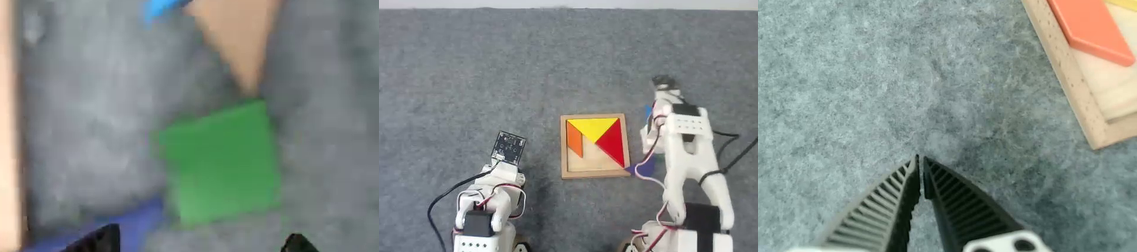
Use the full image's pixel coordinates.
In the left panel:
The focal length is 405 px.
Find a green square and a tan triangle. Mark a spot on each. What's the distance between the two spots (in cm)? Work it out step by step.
Green square: pixel (217, 163), depth ≈ 13.5 cm
Tan triangle: pixel (241, 26), depth ≈ 12.1 cm
Gap across the image ≈ 4.1 cm
Depth gap = 13.5 − 12.1 = 1.4 cm
Distance = √(gap across the image² + depth gap²) = √(4.1² + 1.4²) = 4.3 cm
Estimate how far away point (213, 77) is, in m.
0.134
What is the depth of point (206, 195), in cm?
14.0
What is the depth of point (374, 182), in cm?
14.6
